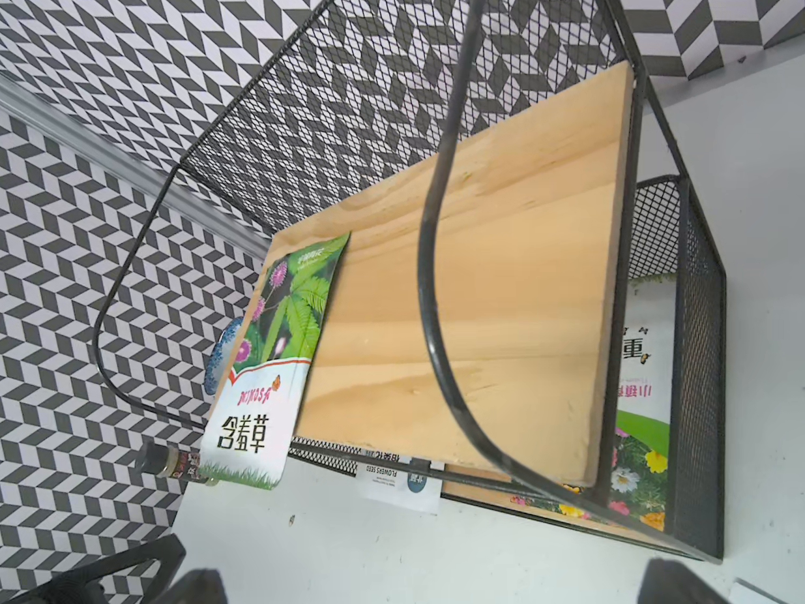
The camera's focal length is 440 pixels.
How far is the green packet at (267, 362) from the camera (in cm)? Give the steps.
Physical span ~ 13.8 cm
Edges: (234, 481), (300, 249)
Apparent span = sqrt((300 - 234)**2 + (481 - 249)**2) = 241 px
Distance = focal length * physical span / apparent span = 440 * 13.8 / 241 = 25.2 cm
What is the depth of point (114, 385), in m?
0.735
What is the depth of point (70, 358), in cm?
70.9
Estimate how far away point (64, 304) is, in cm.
70.7
